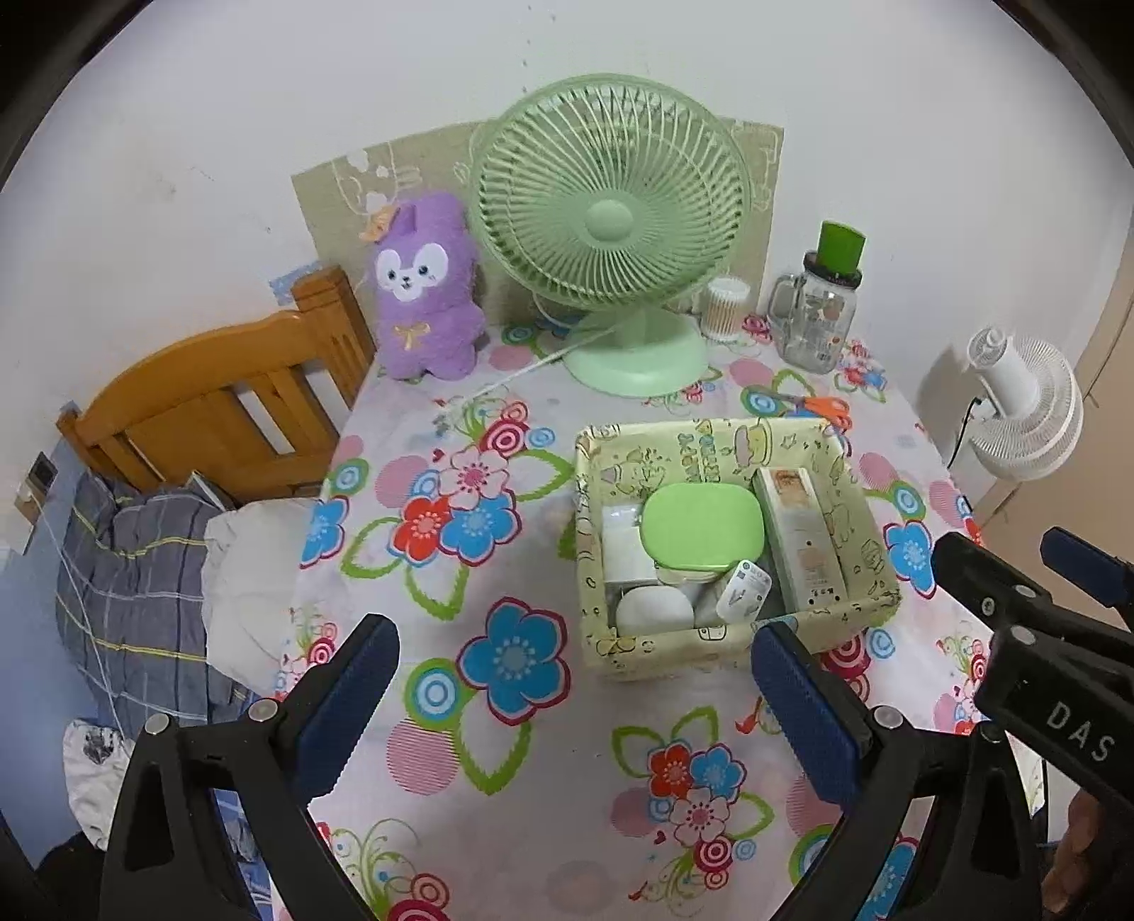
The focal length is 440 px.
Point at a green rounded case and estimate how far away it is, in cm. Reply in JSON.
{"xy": [703, 523], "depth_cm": 30.6}
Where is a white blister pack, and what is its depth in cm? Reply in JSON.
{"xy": [743, 589], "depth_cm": 25.6}
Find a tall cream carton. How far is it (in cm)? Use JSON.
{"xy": [804, 539], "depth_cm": 27.6}
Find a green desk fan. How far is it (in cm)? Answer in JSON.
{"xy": [610, 233], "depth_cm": 26.9}
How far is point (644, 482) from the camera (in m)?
0.331
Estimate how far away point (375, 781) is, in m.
0.245
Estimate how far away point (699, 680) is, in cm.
28.1
